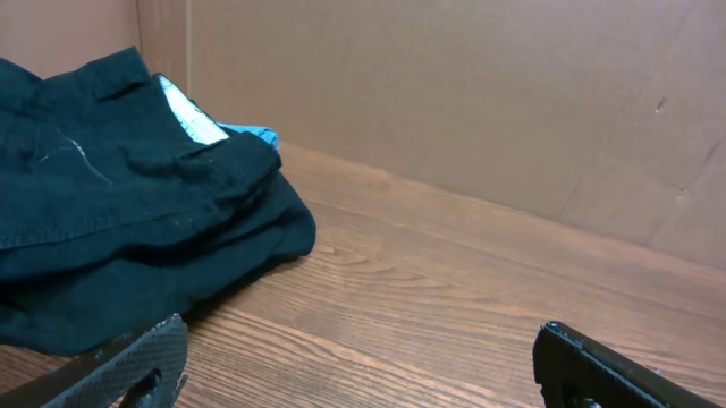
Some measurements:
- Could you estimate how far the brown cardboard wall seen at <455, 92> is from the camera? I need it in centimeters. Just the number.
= 55.0
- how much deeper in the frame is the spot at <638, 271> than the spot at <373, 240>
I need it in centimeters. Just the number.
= 7.8
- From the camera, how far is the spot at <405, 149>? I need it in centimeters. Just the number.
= 60.6
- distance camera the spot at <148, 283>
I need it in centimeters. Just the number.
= 22.8
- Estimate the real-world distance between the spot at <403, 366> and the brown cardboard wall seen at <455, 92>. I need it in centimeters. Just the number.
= 40.7
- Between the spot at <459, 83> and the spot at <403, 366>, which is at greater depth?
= spot at <459, 83>
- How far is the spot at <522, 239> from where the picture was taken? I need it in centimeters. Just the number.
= 52.2
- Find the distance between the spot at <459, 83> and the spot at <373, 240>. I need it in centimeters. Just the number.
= 27.9
